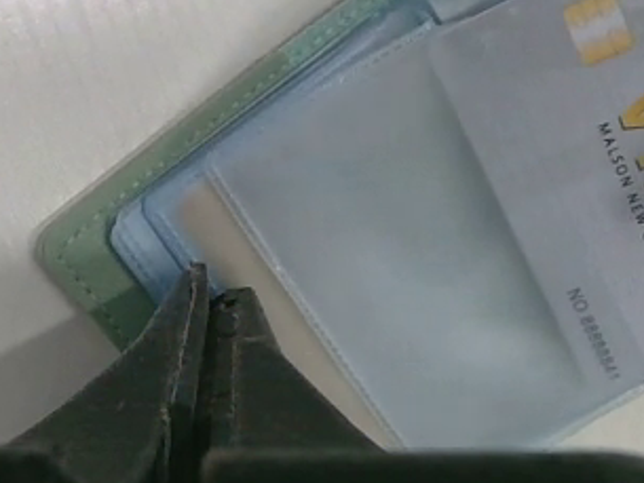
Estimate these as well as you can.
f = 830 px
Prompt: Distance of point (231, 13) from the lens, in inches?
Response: About 6.1 in from the camera.

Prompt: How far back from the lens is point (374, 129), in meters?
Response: Around 0.156 m.

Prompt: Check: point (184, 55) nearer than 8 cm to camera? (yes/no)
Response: no

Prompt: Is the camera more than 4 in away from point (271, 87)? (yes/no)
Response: yes

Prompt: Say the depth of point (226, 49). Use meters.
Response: Maybe 0.155 m.

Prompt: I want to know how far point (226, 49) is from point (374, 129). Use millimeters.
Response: The distance is about 32 mm.

